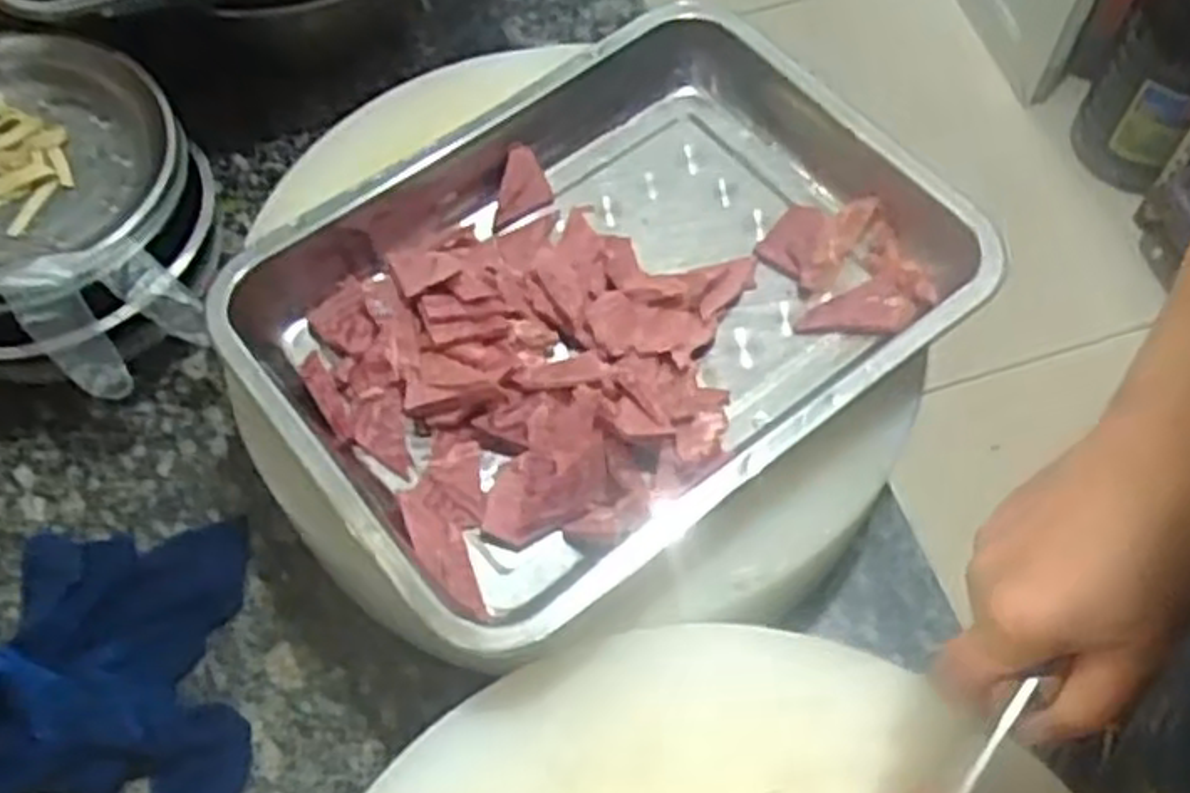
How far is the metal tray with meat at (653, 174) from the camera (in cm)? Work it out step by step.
Edge pixels: (298, 538), (955, 192)
Actual span ~ 38.4 cm
Span in the image = sqrt((955 - 298)**2 + (538 - 192)**2) = 743 px
Focal length ~ 1090 px
Distance = focal length * actual span / span in the image = 1090 * 38.4 / 743 = 56.3 cm
